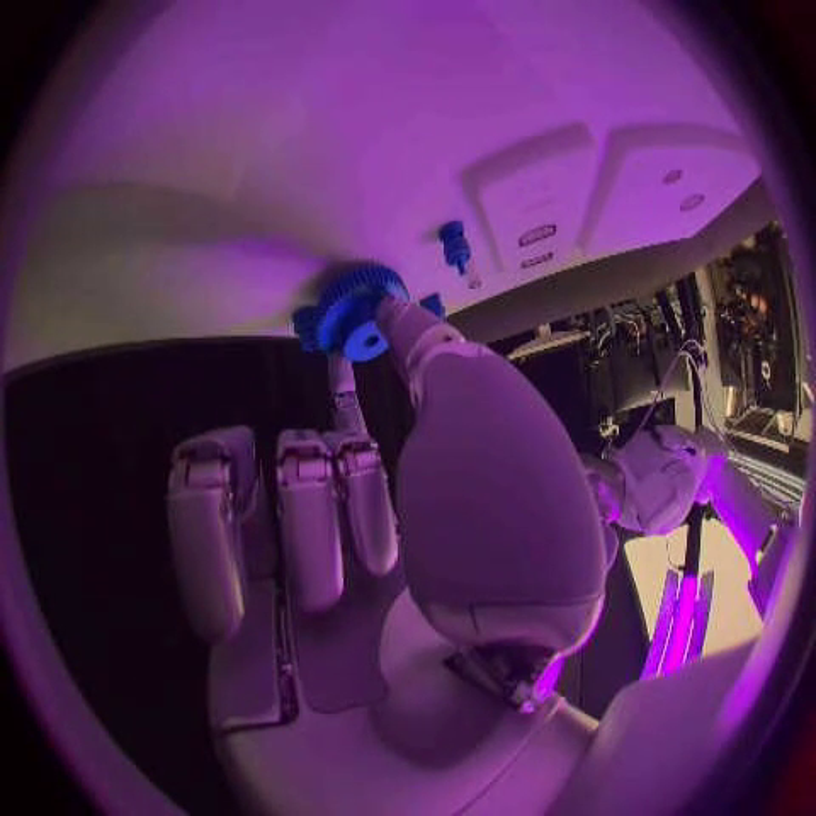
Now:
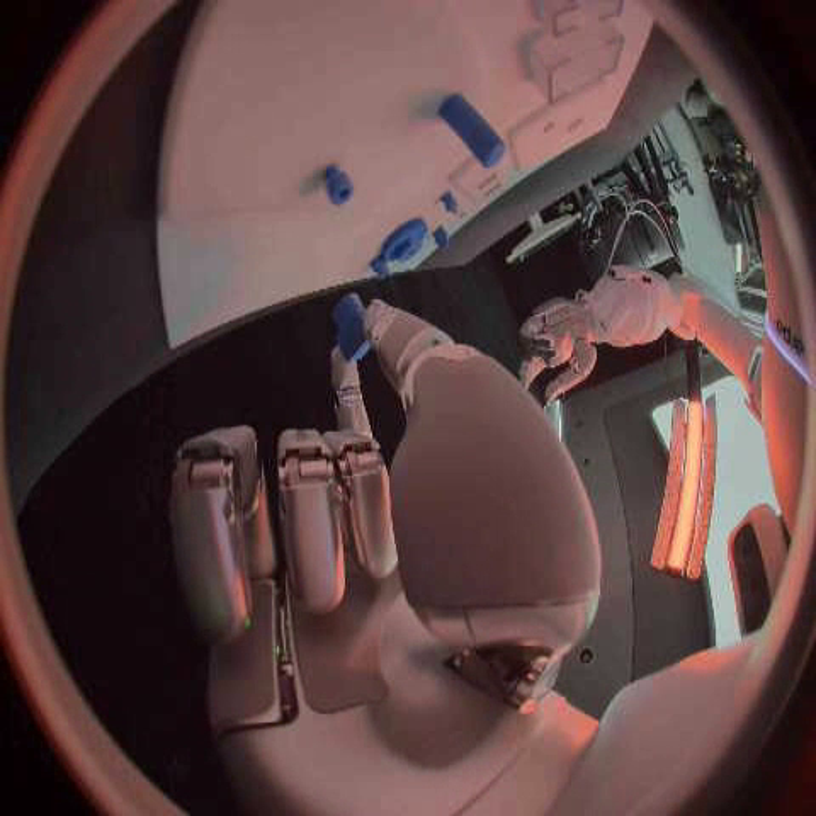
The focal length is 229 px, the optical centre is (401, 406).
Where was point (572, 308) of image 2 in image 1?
[599, 477]
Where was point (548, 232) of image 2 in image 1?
[554, 341]
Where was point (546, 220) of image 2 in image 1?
[554, 331]
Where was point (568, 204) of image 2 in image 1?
[578, 321]
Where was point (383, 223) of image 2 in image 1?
[291, 243]
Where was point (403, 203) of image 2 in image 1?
[337, 200]
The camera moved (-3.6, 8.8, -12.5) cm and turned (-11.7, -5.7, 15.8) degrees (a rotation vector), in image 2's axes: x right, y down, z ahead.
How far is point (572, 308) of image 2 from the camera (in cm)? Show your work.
In image 1: (599, 477)
Lens distortion: too large to triangulate
Estimated depth ≈ 29.4 cm
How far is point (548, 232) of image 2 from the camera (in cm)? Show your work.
In image 1: (554, 341)
Lens distortion: too large to triangulate
Estimated depth ≈ 120.6 cm
